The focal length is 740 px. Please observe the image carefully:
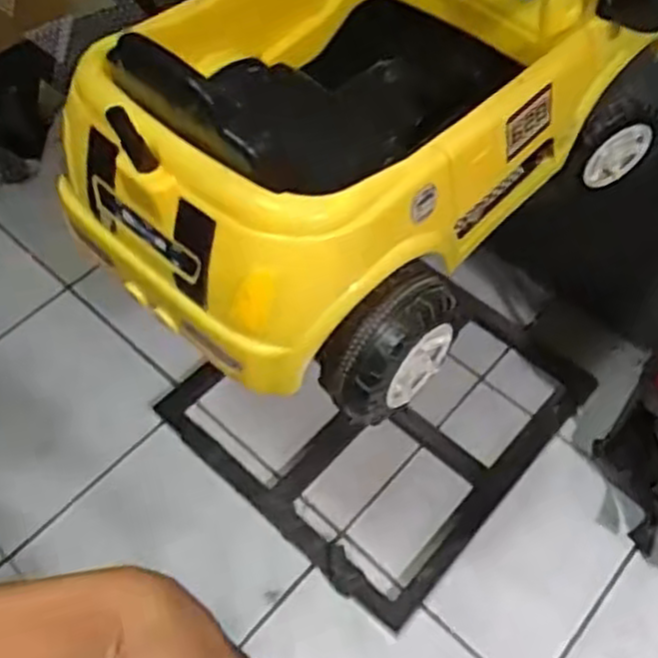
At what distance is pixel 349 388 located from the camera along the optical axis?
687mm

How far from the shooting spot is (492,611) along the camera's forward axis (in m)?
1.239

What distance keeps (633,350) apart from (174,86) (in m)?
1.149

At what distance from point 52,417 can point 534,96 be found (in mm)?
1211

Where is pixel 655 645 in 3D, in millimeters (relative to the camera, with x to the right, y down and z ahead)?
(528, 506, 1178)

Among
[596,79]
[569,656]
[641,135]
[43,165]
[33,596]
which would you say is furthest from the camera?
[43,165]

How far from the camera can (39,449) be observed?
1.538 metres

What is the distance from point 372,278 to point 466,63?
0.467 meters

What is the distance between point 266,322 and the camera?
2.108 ft

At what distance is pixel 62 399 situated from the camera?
1.577m

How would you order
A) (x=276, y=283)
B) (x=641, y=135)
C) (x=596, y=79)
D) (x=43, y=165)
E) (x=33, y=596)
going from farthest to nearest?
(x=43, y=165) → (x=641, y=135) → (x=596, y=79) → (x=276, y=283) → (x=33, y=596)

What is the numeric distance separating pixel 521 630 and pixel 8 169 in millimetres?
1490

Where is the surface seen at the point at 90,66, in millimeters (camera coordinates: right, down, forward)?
(-216, -244, 698)

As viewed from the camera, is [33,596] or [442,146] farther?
[442,146]

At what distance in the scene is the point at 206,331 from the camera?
2.284 ft

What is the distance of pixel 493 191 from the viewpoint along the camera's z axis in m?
0.732

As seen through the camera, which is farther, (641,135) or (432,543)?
(432,543)

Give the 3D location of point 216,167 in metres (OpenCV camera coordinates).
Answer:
(-0.091, -0.136, 0.624)

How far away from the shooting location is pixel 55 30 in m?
1.839

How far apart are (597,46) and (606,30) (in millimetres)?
24

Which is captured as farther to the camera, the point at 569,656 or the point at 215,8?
the point at 569,656

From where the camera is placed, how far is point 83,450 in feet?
4.974

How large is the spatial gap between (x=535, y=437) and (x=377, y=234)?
877mm
